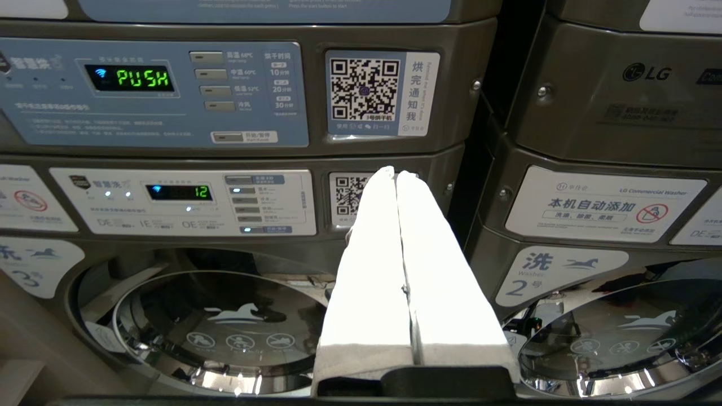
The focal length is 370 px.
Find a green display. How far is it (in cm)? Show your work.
Position in the image: (144, 78)
Endpoints: (89, 77), (170, 79)
Apparent size = sqrt((170 - 89)**2 + (79 - 77)**2) = 81 px
Physical size ~ 7.0 cm
Depth = focal length * physical size / apparent size = 370 * 7.0 / 81 = 32.0 cm
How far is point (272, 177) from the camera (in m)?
0.40
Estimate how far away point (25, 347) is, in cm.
69.6
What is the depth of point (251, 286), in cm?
59.7
